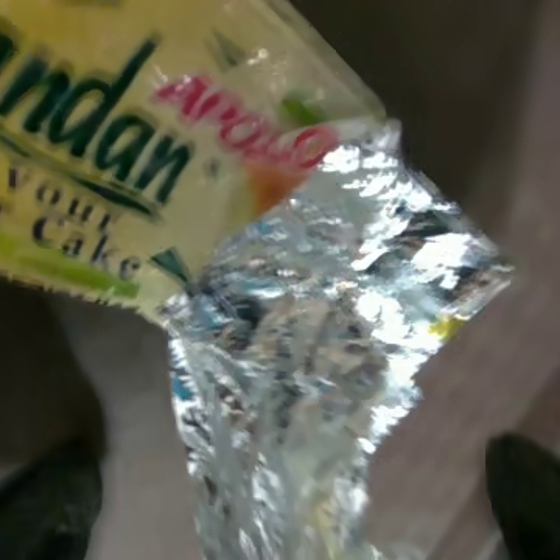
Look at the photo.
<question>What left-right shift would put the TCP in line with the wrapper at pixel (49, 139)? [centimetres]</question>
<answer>left by 3.1</answer>
